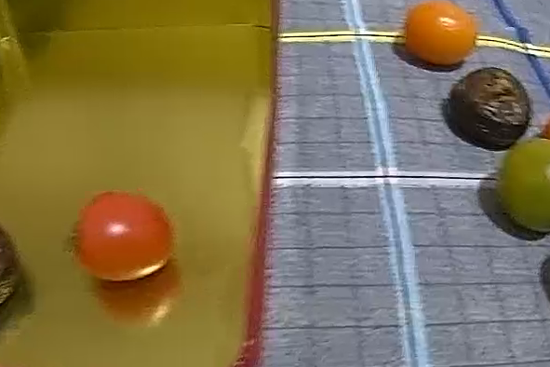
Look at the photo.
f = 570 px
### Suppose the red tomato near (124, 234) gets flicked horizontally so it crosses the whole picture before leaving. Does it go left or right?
Right.

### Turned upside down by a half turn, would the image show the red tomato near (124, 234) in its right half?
Yes.

